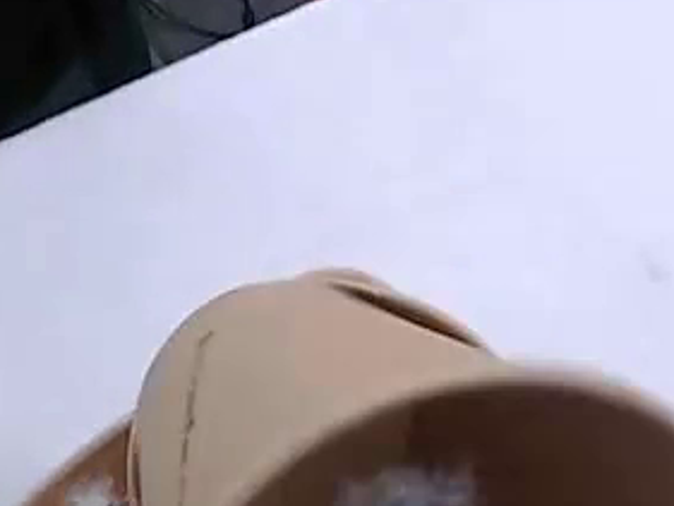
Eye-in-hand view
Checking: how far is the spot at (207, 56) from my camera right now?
41.3 cm
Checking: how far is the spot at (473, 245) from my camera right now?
38.4 cm
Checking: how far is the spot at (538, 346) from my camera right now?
36.8 cm
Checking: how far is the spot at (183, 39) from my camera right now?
110.8 cm
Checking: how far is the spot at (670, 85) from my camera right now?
41.8 cm
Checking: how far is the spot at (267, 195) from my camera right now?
39.0 cm
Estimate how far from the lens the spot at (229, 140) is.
39.8 cm
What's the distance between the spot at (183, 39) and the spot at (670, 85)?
75.8 cm
